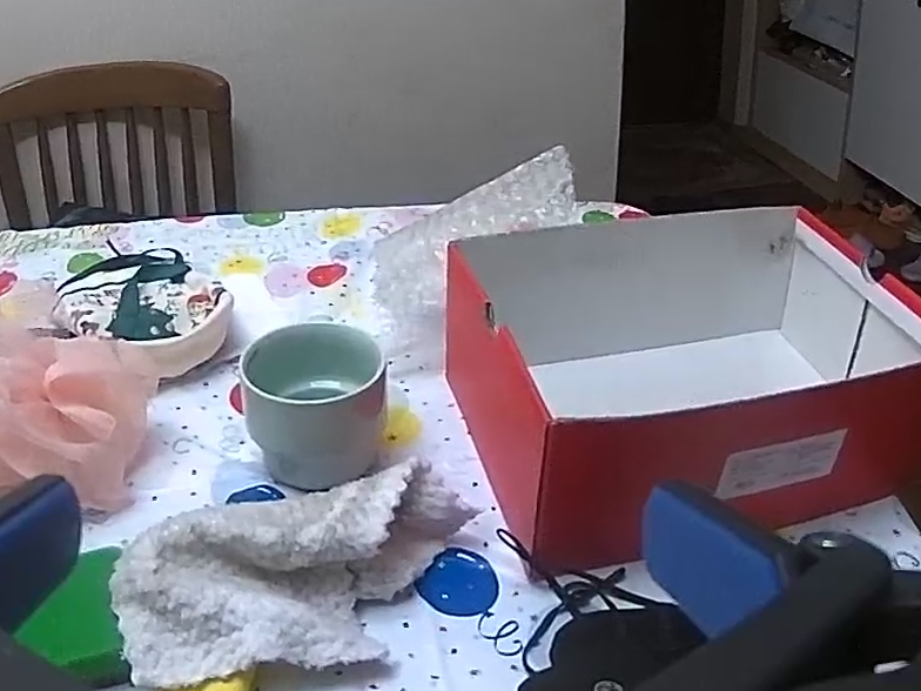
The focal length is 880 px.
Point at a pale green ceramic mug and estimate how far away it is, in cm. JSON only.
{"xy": [330, 362], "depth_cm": 54.7}
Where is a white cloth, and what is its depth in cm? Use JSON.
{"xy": [220, 590], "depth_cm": 38.6}
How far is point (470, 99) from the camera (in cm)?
153.6
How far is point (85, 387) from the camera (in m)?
0.494
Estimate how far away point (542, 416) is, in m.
0.397
